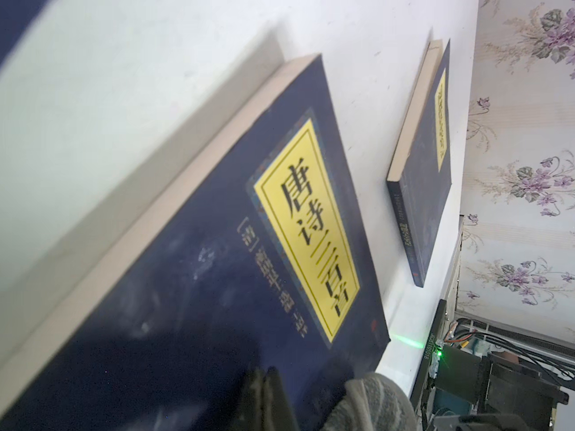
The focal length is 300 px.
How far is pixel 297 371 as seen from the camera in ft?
0.379

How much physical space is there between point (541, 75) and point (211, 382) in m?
0.678

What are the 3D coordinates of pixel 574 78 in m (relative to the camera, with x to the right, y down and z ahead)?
(0.453, -0.204, 0.509)

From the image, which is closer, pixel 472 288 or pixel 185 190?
pixel 185 190

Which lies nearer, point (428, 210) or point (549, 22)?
point (428, 210)

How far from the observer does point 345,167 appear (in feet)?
0.380

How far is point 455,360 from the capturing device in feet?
1.563

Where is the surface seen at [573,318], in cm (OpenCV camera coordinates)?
(61.2, 20.6, 69.2)

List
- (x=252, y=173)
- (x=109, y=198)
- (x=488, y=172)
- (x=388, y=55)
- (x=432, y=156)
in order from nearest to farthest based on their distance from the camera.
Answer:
(x=109, y=198)
(x=252, y=173)
(x=388, y=55)
(x=432, y=156)
(x=488, y=172)

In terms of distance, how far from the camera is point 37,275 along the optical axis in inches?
1.96

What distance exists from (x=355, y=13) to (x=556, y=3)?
0.551 metres

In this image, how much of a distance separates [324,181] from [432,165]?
18.1cm

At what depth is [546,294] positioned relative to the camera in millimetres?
701

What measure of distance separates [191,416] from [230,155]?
64 mm

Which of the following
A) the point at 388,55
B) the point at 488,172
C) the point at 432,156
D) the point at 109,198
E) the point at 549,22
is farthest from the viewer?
the point at 488,172

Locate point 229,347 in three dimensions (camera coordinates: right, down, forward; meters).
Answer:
(-0.017, 0.035, 0.083)

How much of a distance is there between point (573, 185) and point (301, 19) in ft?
2.299

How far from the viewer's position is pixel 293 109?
0.085 meters

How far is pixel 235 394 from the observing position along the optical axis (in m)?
0.090

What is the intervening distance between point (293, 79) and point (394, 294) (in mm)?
229

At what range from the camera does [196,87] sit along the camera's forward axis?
2.67 inches

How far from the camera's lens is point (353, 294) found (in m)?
0.142

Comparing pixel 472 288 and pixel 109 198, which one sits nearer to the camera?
pixel 109 198
